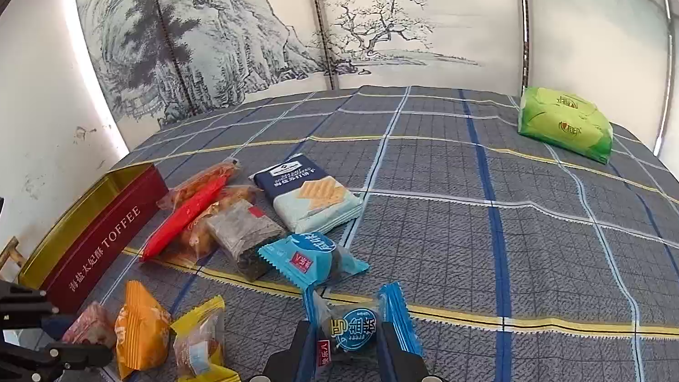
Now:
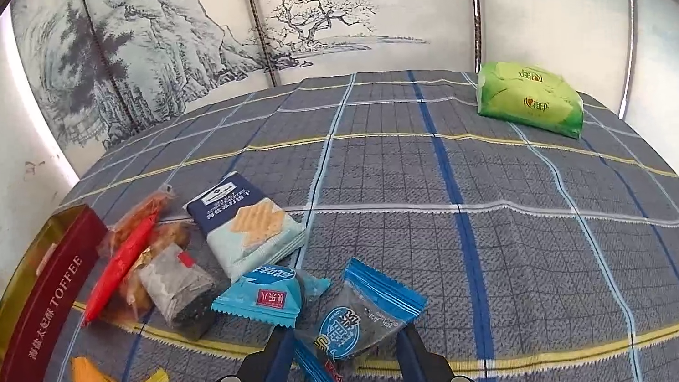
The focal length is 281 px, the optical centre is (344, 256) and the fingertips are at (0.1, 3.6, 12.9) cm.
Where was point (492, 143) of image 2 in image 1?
[527, 158]
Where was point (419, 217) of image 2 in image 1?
[458, 207]
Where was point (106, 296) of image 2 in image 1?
[168, 238]
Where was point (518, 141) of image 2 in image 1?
[550, 160]
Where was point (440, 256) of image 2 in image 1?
[472, 237]
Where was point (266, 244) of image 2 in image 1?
[329, 209]
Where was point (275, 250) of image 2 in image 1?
[335, 215]
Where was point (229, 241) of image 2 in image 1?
[295, 204]
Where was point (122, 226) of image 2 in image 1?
[186, 186]
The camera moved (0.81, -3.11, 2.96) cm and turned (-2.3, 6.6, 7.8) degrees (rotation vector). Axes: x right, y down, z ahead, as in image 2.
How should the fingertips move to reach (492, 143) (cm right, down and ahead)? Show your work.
Match in image 1: (527, 158)
Lens distortion: too large to triangulate
Estimated depth ≈ 23.1 cm
Right of the camera ≈ 14.6 cm
Down from the camera ≈ -11.1 cm
Offset = (right, down, depth) - fingertips = (14.6, -11.1, 23.1) - (0.1, 3.6, 12.9) = (14.5, -14.7, 10.2) cm
Between the fingers? no
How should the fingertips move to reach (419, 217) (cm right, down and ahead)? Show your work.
Match in image 1: (458, 207)
Lens distortion: too large to triangulate
Estimated depth ≈ 18.0 cm
Right of the camera ≈ 5.0 cm
Down from the camera ≈ -2.6 cm
Offset = (right, down, depth) - fingertips = (5.0, -2.6, 18.0) - (0.1, 3.6, 12.9) = (4.9, -6.2, 5.1) cm
Between the fingers? no
